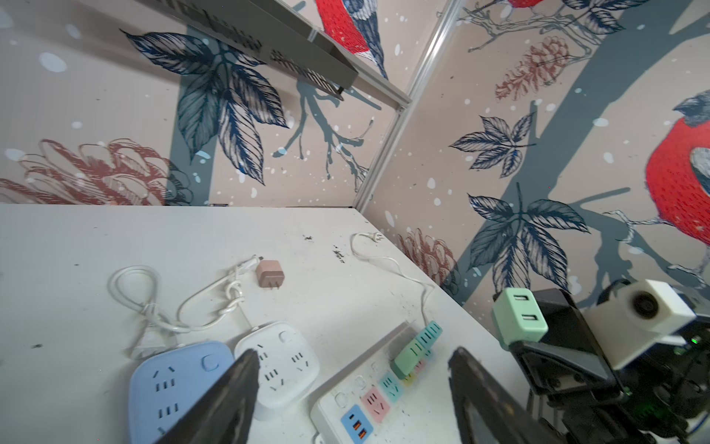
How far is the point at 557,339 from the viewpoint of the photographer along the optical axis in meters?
0.26

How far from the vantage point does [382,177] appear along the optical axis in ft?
3.21

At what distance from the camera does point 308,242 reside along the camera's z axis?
651 mm

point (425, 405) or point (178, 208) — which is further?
point (178, 208)

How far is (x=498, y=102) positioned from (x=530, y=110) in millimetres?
85

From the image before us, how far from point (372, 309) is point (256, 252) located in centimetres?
27.5

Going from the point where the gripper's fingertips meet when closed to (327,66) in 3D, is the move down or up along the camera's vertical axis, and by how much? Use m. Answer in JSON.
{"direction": "up", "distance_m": 0.305}

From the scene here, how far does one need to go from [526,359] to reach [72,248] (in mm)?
595

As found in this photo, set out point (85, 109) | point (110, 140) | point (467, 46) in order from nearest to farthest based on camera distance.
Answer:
1. point (85, 109)
2. point (110, 140)
3. point (467, 46)

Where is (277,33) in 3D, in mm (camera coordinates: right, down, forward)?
(-112, -252, 367)

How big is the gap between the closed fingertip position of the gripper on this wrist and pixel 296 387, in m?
0.28

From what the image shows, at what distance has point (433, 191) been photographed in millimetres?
835

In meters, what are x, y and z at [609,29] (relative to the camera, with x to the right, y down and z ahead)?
(0.560, -0.381, 0.542)

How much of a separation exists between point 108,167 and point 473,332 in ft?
2.85

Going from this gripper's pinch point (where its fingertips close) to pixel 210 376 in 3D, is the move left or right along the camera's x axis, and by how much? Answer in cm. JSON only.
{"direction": "left", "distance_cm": 16.0}

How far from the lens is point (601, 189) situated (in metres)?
0.57

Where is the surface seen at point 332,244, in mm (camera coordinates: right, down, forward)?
(-57, 72, 697)

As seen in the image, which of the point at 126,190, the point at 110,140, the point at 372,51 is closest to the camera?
the point at 110,140

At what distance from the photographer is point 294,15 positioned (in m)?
0.47

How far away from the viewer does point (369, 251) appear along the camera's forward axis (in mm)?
760

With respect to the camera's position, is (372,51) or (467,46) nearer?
(372,51)

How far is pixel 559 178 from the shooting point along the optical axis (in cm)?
61.6

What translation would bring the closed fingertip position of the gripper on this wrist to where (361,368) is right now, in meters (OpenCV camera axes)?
(0.014, 0.164, 0.283)

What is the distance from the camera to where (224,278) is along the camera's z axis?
0.43 meters

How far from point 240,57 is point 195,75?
0.310 feet

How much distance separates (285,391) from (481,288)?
2.145 ft

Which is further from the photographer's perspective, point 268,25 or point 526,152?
point 526,152
